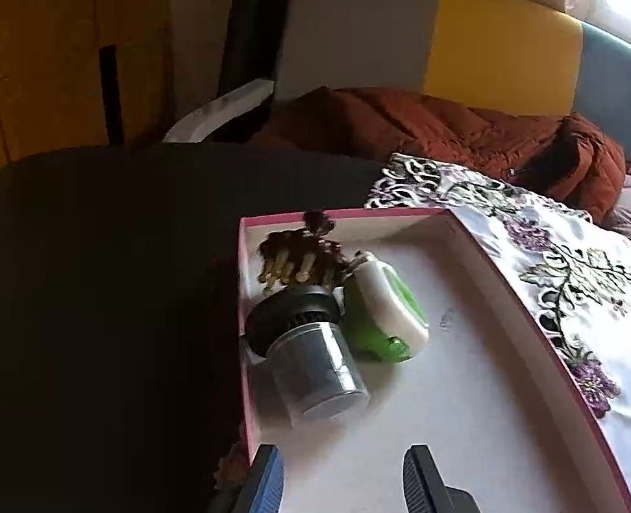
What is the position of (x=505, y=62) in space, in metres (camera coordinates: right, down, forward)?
(0.439, -0.503, 0.821)

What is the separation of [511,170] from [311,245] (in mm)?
558

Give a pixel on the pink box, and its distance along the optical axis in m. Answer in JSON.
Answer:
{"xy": [451, 415], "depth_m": 0.209}

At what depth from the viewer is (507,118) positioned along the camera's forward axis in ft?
2.57

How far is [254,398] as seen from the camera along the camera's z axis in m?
0.21

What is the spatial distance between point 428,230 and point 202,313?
208 millimetres

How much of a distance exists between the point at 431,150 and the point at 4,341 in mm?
661

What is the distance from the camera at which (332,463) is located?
0.18 meters

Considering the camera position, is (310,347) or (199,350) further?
(199,350)

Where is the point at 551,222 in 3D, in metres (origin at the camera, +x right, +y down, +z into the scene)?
(0.287, -0.056, 0.433)

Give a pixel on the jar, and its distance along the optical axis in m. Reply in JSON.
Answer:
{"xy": [312, 363], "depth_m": 0.191}

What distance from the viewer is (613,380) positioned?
0.24 meters

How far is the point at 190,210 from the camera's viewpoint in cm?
39.7

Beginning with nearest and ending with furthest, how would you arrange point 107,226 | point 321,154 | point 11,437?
point 11,437
point 107,226
point 321,154

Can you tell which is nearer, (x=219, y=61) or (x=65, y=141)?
(x=65, y=141)

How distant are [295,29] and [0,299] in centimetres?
92.1

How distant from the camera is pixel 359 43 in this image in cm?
90.1

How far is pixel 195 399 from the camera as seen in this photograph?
0.22 meters

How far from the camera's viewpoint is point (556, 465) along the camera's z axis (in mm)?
177
